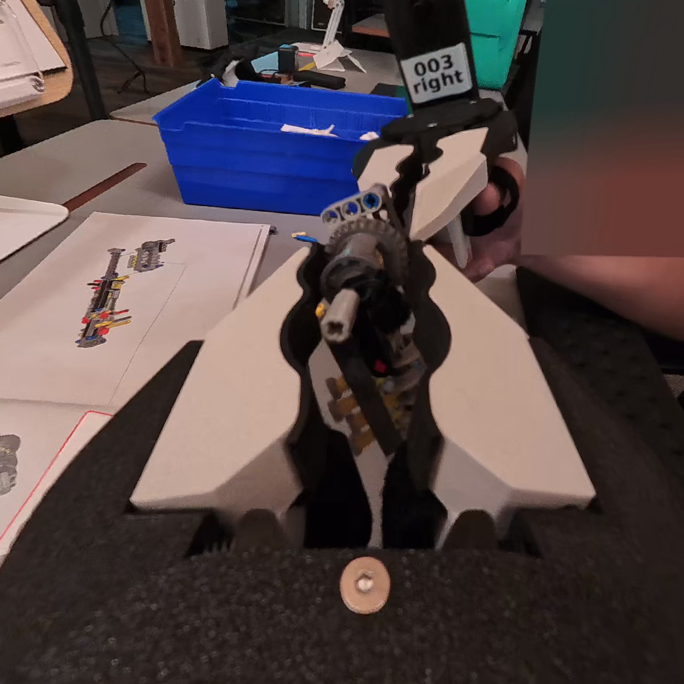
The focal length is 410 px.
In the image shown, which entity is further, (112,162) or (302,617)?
(112,162)

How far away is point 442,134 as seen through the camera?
221mm

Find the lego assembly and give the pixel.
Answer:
(362, 317)

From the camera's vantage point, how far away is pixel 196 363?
0.299ft

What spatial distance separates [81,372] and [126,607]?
0.981ft

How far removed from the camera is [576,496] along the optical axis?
6.4 centimetres

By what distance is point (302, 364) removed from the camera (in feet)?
0.339

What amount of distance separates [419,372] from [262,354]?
6.9 cm

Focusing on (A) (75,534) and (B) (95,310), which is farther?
(B) (95,310)

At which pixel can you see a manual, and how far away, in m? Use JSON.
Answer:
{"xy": [93, 301], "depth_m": 0.365}

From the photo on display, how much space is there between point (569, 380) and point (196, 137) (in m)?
0.466

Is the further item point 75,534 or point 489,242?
point 489,242

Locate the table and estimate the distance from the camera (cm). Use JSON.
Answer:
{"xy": [103, 146], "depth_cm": 61.5}

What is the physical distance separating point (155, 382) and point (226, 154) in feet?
1.413

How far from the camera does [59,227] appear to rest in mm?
452

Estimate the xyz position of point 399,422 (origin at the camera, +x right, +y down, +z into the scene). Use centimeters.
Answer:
(2.1, 2.7, 14.8)

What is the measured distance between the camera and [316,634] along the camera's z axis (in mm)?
50

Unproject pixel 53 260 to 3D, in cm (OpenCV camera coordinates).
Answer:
(-26.8, -8.0, 40.3)

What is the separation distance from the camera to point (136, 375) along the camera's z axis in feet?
1.012

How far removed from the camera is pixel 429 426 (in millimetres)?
75
